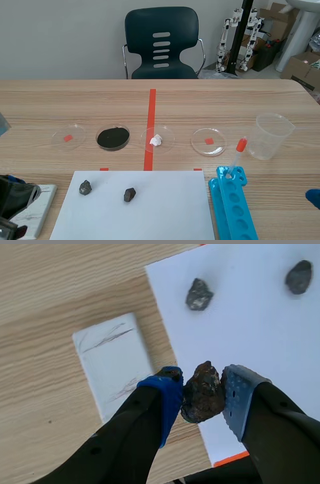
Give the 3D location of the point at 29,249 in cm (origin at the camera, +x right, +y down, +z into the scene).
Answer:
(-12.9, -11.3, 26.3)

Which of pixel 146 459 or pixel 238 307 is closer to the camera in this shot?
pixel 146 459

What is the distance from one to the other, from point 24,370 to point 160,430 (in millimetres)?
203

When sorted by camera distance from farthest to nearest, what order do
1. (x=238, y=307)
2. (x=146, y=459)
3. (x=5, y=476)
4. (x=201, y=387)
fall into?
(x=5, y=476)
(x=238, y=307)
(x=201, y=387)
(x=146, y=459)

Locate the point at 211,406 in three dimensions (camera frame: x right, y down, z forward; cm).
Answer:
(2.6, 2.2, 12.7)

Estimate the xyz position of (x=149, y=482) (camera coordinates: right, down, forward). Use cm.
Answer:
(-1.0, 12.0, 25.0)

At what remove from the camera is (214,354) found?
245 millimetres

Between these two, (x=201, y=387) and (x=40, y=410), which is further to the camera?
(x=40, y=410)

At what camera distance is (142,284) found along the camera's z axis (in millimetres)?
252

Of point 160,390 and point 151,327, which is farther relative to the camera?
point 151,327

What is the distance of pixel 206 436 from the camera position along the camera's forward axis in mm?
244

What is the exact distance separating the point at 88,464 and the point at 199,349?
0.624 ft

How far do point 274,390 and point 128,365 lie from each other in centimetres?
15.8

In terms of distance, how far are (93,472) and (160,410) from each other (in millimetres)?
47

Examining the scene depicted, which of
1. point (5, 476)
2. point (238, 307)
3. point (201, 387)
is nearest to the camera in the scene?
point (201, 387)

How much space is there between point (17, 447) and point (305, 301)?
32.3cm

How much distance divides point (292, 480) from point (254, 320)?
0.614ft

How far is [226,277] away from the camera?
24.4 centimetres

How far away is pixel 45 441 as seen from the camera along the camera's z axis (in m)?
0.260

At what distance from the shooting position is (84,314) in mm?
257

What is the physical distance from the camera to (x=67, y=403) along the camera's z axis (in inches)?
10.17

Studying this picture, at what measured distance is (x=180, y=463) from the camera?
0.248m

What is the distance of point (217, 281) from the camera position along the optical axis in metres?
0.245
